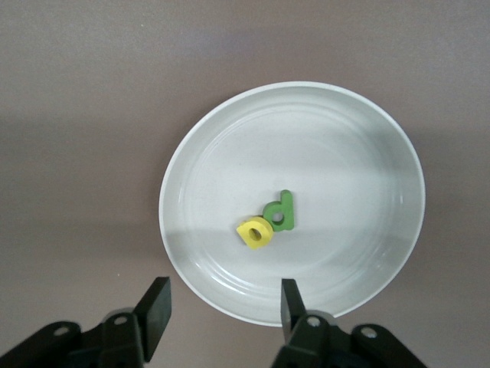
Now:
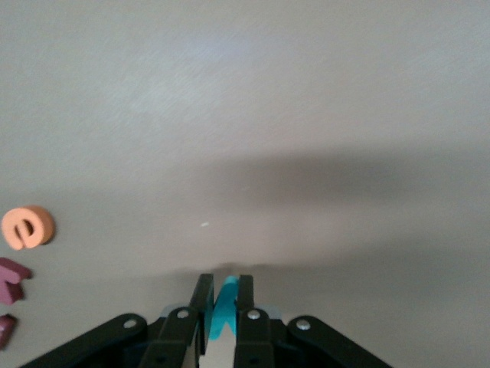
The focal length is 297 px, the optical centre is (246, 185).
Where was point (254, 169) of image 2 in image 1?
out of view
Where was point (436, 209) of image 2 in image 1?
[14, 166]
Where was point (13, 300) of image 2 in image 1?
out of view
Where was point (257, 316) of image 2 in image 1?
on the gripper
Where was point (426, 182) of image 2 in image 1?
[3, 146]
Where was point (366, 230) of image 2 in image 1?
out of view
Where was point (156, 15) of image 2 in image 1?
out of view
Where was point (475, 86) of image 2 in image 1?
[24, 82]
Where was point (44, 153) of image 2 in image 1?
out of view
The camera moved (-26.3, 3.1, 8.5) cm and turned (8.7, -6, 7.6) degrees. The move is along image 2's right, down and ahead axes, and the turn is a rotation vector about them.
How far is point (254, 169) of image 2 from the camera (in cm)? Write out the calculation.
In image 1: out of view, so can't triangulate
Estimated depth ≈ 16.6 cm
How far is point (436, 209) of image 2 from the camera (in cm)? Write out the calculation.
In image 1: (14, 166)
Lens distortion: small
With the camera's turn undone = (14, 166) rotated by (-8.7, 6, -7.6) degrees = (61, 238)
Disparity in x = 61 - 436 = -375 px
Pixels from centre = 61 - 246 = -185 px
Depth = (focal length × move right - pixels from centre × move ahead) / disparity = (297 × (-26.3) - (-185) × 8.5) / (-375) = (-7811.1 - (-1572.5)) / (-375) = -6238.6 / (-375) = 16.6 cm
